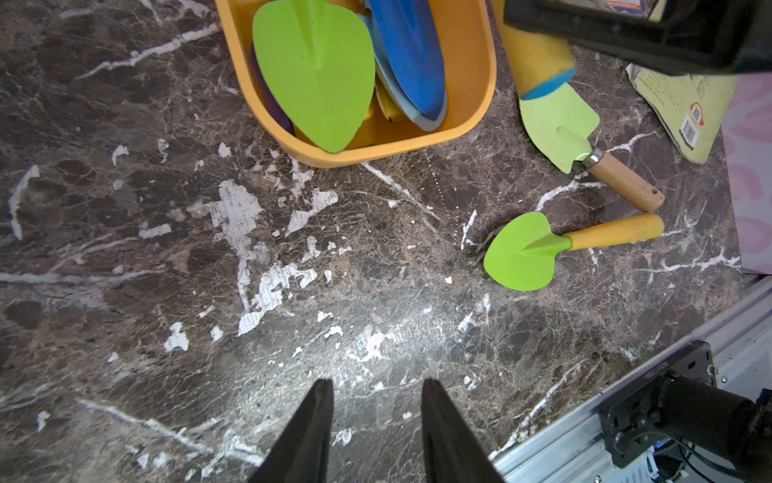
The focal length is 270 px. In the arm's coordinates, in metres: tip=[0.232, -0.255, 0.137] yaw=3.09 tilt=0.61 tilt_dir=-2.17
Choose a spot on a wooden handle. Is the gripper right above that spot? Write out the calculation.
Wooden handle: pixel (644, 227)
Going straight down, the gripper lands at: (324, 315)
Gap right in the picture ~ 0.324 m
Gap up in the picture ~ 0.069 m
Picture right, in the arm's axes = (cos(yaw), sin(yaw)) = (cos(3.09), sin(3.09)) = (-0.999, 0.052)
Picture up, in the arm's axes = (-sin(yaw), cos(yaw)) = (-0.052, -0.999)
Move = gap right * picture right + gap up * picture up = 0.324 * (-0.999, 0.052) + 0.069 * (-0.052, -0.999) = (-0.327, -0.052) m
New position = tip + move = (0.232, -0.255) + (-0.327, -0.052) = (-0.095, -0.307) m
Length of the move = sqrt((-0.327)**2 + (-0.052)**2) = 0.331 m
Lined up (within 0.02 m)? 0.331 >= 0.02, so no
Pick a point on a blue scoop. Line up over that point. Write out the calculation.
Blue scoop: pixel (403, 17)
Going straight down, the gripper lands at: (324, 315)
Gap right in the picture ~ 0.049 m
Gap up in the picture ~ 0.203 m
Picture right, in the arm's axes = (cos(yaw), sin(yaw)) = (cos(3.09), sin(3.09)) = (-0.999, 0.052)
Picture up, in the arm's axes = (-sin(yaw), cos(yaw)) = (-0.052, -0.999)
Move = gap right * picture right + gap up * picture up = 0.049 * (-0.999, 0.052) + 0.203 * (-0.052, -0.999) = (-0.060, -0.200) m
New position = tip + move = (0.232, -0.255) + (-0.060, -0.200) = (0.172, -0.455) m
Length of the move = sqrt((-0.060)**2 + (-0.200)**2) = 0.209 m
Lined up before the move (within 0.02 m)? 0.209 >= 0.02, so no
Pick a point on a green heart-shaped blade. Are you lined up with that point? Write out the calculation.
Green heart-shaped blade: pixel (315, 54)
Going straight down, the gripper lands at: (324, 315)
Gap right in the picture ~ -0.014 m
Gap up in the picture ~ 0.159 m
Picture right, in the arm's axes = (cos(yaw), sin(yaw)) = (cos(3.09), sin(3.09)) = (-0.999, 0.052)
Picture up, in the arm's axes = (-sin(yaw), cos(yaw)) = (-0.052, -0.999)
Move = gap right * picture right + gap up * picture up = -0.014 * (-0.999, 0.052) + 0.159 * (-0.052, -0.999) = (0.006, -0.160) m
New position = tip + move = (0.232, -0.255) + (0.006, -0.160) = (0.238, -0.415) m
Length of the move = sqrt(0.006**2 + (-0.160)**2) = 0.160 m
Lined up (within 0.02 m)? 0.160 >= 0.02, so no
